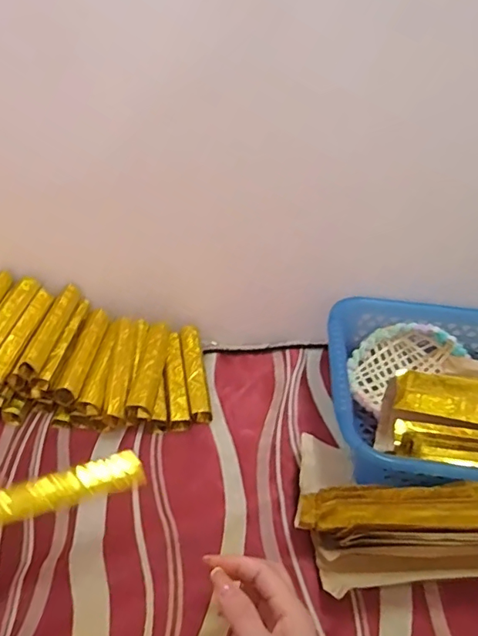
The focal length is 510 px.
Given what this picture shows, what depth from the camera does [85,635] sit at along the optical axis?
0.38 metres

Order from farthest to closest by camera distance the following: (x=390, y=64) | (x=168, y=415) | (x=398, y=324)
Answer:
(x=390, y=64) → (x=398, y=324) → (x=168, y=415)

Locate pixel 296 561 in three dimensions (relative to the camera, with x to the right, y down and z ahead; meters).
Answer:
(0.048, 0.205, 0.426)

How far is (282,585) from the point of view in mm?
346

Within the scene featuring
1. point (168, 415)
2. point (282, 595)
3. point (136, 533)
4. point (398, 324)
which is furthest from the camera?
point (398, 324)

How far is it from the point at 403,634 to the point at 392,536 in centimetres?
7.1

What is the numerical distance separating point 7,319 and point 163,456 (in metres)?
0.23

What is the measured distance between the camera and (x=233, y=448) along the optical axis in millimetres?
526

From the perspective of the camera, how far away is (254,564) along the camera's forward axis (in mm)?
359

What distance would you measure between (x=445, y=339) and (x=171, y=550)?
1.197ft

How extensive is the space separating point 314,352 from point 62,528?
1.150ft

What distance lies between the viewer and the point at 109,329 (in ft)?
1.96

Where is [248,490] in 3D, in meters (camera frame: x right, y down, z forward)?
(0.009, 0.164, 0.480)

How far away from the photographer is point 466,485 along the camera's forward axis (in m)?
0.41

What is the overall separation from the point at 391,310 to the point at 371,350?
5.1 centimetres

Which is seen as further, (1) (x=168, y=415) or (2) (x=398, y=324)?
(2) (x=398, y=324)

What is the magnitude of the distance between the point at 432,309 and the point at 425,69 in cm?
40.1

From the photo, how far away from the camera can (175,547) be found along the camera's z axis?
1.413 feet

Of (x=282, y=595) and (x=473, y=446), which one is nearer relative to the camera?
(x=282, y=595)

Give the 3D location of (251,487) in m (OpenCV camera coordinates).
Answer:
(0.012, 0.163, 0.484)

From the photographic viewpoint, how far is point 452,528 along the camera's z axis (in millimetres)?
408

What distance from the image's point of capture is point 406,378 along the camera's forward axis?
0.48m

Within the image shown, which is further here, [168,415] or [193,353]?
[193,353]
